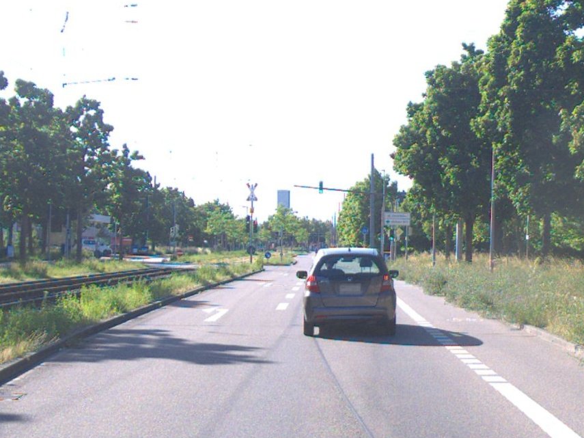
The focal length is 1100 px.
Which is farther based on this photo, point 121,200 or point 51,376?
point 121,200

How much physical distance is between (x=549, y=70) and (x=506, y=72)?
228 centimetres

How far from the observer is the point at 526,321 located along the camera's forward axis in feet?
69.2

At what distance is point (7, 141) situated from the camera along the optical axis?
52480mm

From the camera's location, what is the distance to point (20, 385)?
12.6 metres

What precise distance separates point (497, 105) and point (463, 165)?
19.4 metres

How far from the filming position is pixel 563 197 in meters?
36.2

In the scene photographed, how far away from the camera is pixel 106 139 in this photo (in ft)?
213

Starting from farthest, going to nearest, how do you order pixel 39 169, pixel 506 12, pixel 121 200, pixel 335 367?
pixel 121 200, pixel 39 169, pixel 506 12, pixel 335 367

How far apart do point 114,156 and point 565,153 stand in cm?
4642

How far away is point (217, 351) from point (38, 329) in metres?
2.88

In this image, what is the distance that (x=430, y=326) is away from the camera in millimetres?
21284

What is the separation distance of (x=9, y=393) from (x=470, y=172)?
1804 inches

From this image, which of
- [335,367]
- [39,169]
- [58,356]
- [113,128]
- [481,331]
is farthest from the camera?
[113,128]

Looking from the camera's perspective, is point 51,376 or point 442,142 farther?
point 442,142

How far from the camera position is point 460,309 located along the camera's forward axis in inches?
1042

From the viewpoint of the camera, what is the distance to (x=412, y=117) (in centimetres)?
6151

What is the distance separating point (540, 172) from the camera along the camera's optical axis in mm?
37477

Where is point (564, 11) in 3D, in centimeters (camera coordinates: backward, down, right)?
(-3486, -635, 872)

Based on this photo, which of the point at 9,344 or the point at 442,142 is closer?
the point at 9,344

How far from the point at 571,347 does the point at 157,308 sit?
1321 centimetres

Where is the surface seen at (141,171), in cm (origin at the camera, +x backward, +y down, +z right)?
(-7697, -312, -1024)

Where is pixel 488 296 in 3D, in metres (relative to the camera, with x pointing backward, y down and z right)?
(-24.46, 1.65, 4.40)
